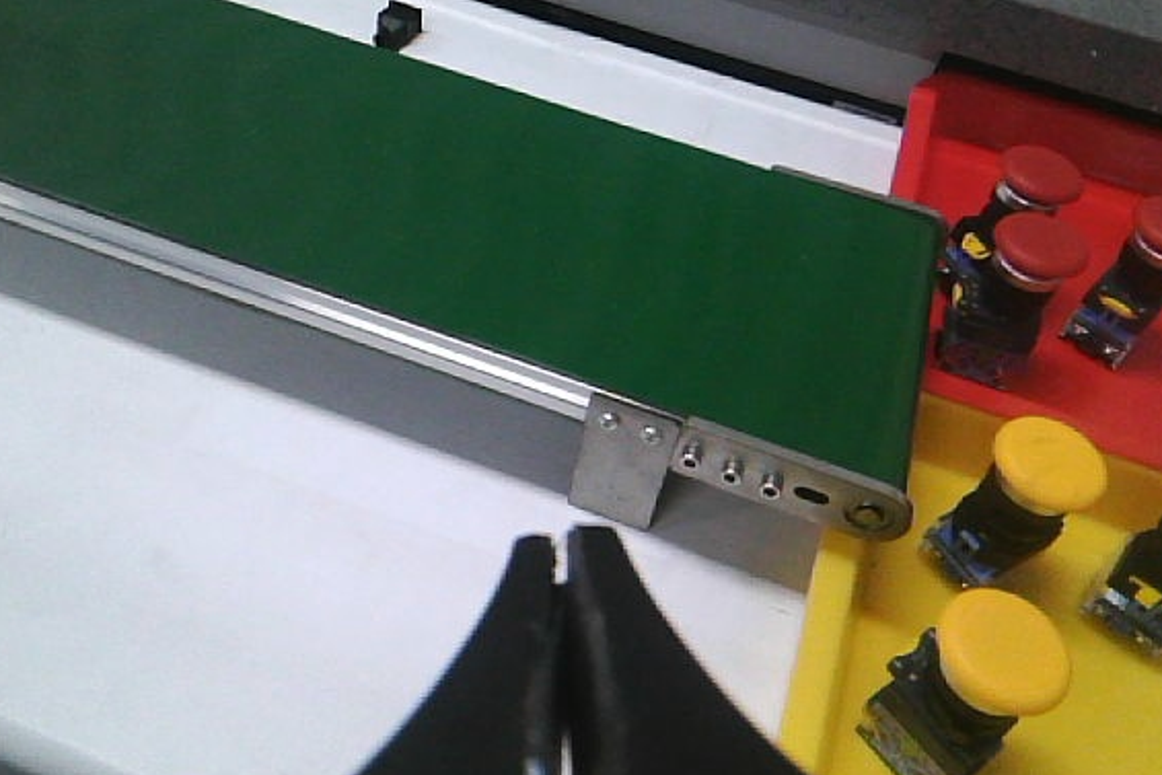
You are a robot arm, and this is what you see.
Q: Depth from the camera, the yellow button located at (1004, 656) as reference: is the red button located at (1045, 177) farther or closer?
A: farther
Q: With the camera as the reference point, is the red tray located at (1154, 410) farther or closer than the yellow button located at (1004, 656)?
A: farther
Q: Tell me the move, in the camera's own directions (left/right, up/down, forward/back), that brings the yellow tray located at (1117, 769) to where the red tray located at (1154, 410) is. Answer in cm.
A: 7.9 to the right / 11.4 up / 11.5 forward
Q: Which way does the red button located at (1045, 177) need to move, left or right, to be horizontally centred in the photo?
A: left
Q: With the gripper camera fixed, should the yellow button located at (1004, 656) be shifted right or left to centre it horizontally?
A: left
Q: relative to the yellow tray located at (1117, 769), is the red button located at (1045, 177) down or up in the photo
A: up
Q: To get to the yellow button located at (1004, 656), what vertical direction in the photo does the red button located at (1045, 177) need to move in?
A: down
